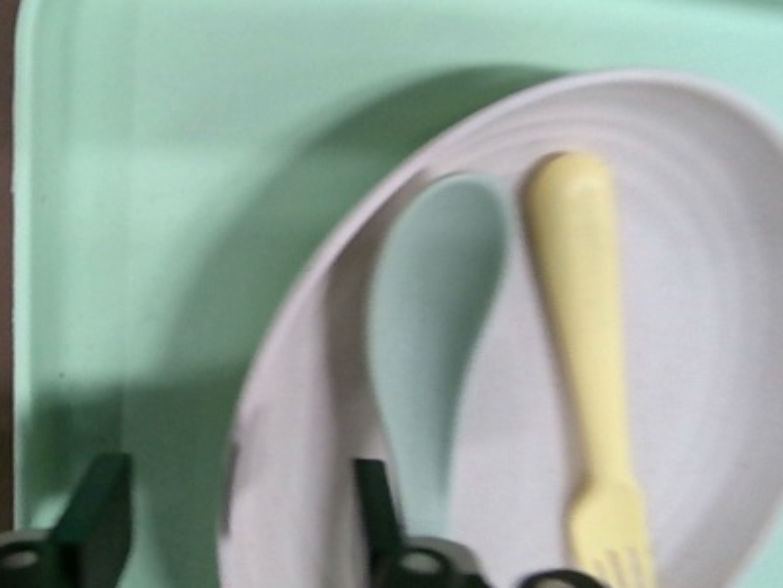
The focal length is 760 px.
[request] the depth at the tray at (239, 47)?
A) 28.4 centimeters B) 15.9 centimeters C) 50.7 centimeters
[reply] B
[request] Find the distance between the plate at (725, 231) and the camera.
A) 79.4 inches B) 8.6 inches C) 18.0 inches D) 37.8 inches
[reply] B
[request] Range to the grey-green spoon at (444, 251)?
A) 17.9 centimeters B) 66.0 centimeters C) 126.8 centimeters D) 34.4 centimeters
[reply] A
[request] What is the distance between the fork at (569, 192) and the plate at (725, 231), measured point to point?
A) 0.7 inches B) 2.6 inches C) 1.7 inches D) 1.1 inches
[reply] B
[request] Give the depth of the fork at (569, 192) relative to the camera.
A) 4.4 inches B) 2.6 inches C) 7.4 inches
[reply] C
